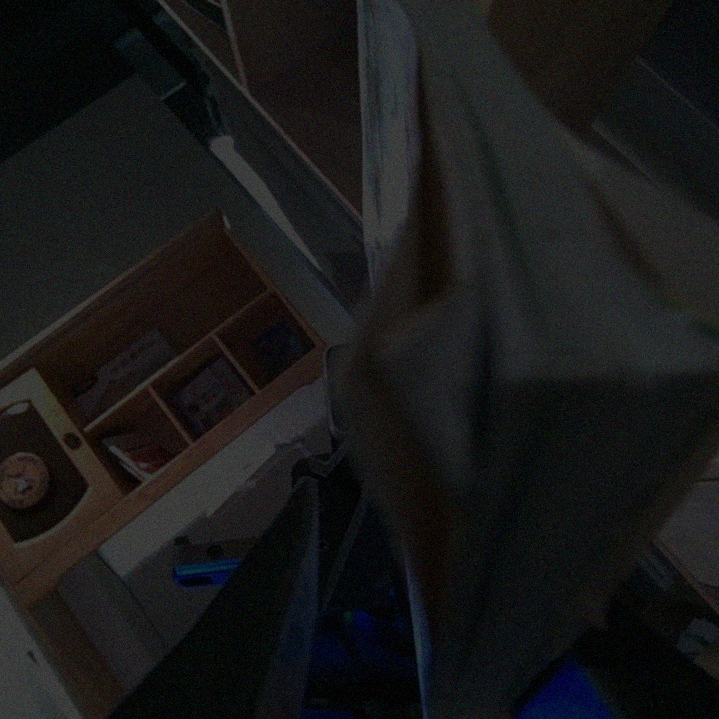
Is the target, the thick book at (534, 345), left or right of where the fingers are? right
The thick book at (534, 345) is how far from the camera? 0.060 m
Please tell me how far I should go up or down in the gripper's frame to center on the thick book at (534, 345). 0.042 m up
